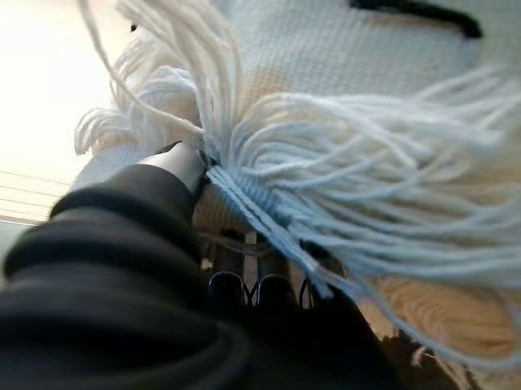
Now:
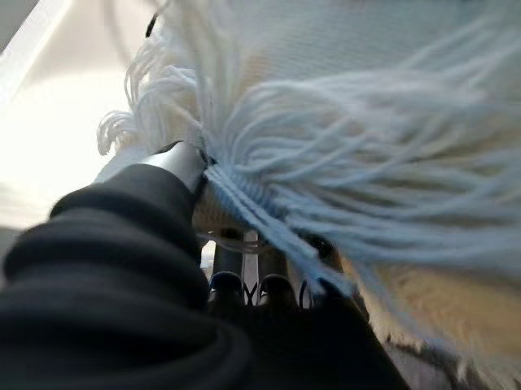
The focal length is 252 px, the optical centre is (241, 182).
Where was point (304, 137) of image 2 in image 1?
moved
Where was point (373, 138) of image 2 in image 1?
moved
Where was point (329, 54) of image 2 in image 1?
moved
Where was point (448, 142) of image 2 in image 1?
moved
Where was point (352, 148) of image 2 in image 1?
moved
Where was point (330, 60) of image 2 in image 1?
moved
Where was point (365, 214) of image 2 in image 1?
moved
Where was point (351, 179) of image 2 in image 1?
moved
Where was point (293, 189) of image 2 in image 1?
moved
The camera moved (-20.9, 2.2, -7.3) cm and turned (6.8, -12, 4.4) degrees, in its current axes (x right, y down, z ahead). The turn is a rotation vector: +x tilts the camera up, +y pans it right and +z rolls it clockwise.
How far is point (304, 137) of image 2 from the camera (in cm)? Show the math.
Same point in image 1: it moved, so can't triangulate
Depth ≈ 8.8 cm
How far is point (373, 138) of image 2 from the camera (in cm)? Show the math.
Same point in image 1: it moved, so can't triangulate
Depth ≈ 7.8 cm
